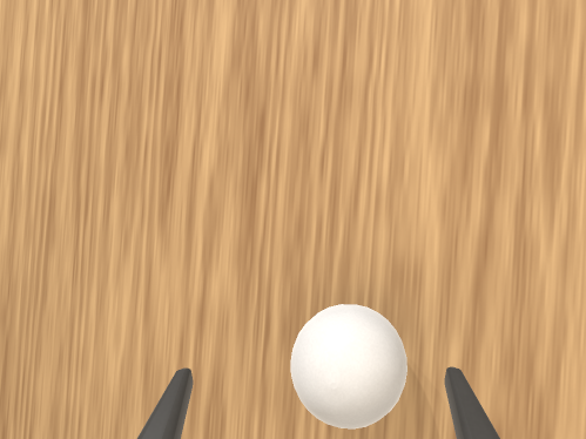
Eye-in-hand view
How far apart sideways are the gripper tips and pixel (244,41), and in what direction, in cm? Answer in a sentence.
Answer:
For the fingers to line up with pixel (244,41), the hand should shift 3.1 centimeters to the left.
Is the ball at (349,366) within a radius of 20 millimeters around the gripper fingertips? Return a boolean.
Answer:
false
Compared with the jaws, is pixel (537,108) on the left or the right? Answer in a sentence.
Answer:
Pixel (537,108) lies to the gripper's right.
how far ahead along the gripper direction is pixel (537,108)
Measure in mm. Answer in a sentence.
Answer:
The fingertips would draw even with pixel (537,108) after a forward move of 89 millimeters.
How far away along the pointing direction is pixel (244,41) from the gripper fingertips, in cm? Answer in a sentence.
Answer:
The axial distance from the jaws to pixel (244,41) is 13.3 centimeters.
